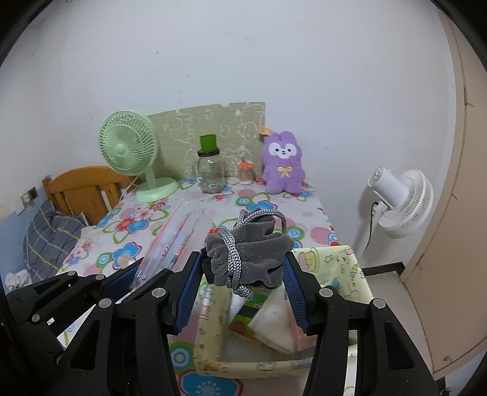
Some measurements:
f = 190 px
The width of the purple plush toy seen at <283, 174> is 12.2 cm.
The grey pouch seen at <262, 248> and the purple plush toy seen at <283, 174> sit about 47.8 cm from each other.
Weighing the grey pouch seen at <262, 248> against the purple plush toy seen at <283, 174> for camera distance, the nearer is the grey pouch.
